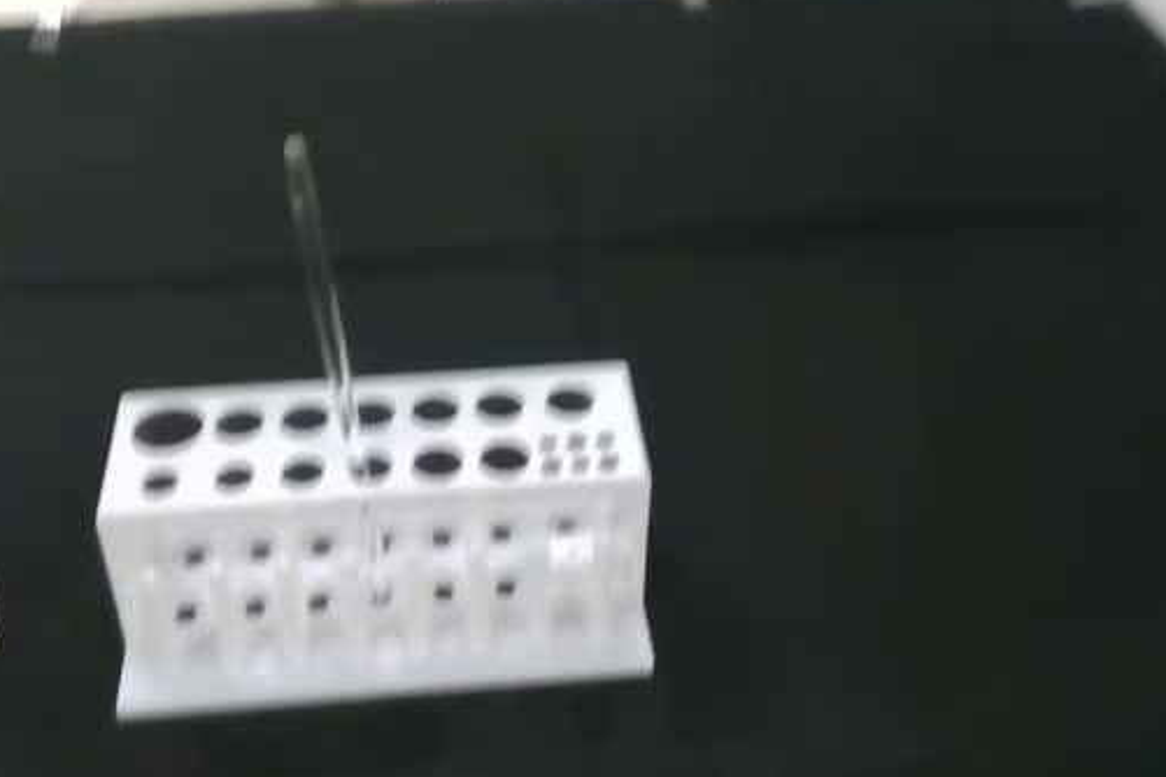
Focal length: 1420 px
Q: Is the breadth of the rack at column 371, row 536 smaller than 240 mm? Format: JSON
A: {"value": true}
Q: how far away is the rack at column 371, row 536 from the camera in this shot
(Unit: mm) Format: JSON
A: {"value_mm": 603}
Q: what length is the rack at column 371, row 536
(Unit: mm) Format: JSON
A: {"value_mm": 228}
